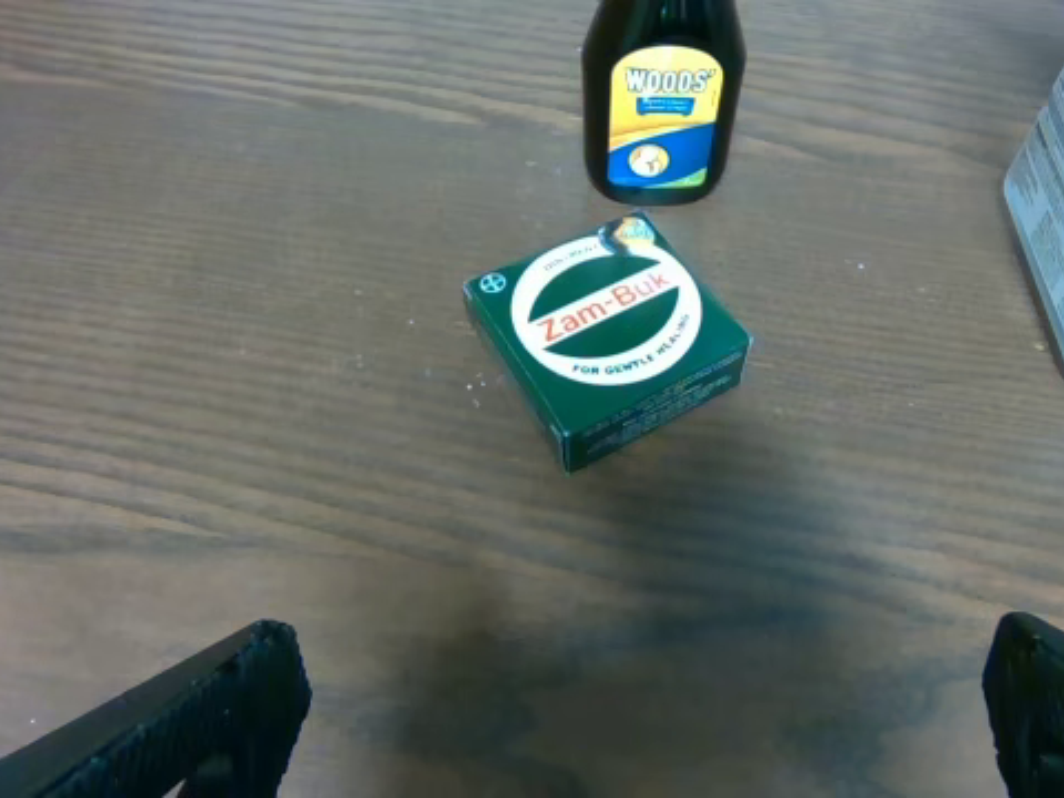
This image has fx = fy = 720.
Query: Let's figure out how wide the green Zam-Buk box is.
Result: 63mm.
